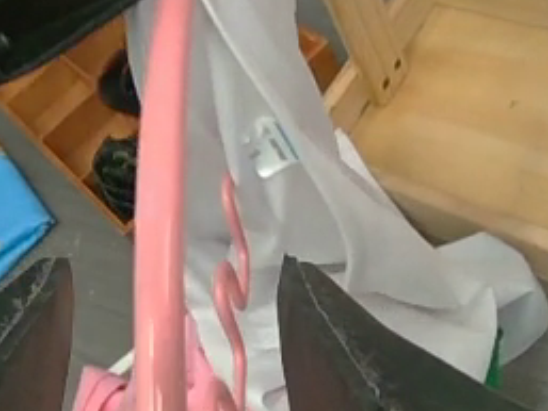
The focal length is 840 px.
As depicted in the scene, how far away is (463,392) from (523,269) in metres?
0.529

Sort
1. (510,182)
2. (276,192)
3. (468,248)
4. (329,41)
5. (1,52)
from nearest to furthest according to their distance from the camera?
(1,52) → (276,192) → (468,248) → (510,182) → (329,41)

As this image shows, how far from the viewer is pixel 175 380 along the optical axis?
180mm

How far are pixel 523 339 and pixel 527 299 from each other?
5.4cm

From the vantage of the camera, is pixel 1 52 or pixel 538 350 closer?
pixel 1 52

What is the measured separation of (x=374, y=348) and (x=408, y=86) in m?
0.699

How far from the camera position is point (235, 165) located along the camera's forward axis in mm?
288

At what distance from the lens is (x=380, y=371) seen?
0.094 meters

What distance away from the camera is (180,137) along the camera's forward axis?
208mm

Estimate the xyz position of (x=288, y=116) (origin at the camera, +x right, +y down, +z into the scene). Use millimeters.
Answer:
(5, -30, 283)

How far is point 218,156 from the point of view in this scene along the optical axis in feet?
0.931

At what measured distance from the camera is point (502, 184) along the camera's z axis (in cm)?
70.0

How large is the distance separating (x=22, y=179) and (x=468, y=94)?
1.499 ft

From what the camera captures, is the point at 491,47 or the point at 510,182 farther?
the point at 491,47

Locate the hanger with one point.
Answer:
(165,148)

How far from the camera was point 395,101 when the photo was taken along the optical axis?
2.546 feet

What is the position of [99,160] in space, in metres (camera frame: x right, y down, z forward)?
(-0.163, -0.042, 0.767)

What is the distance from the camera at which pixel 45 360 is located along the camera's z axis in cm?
12.1
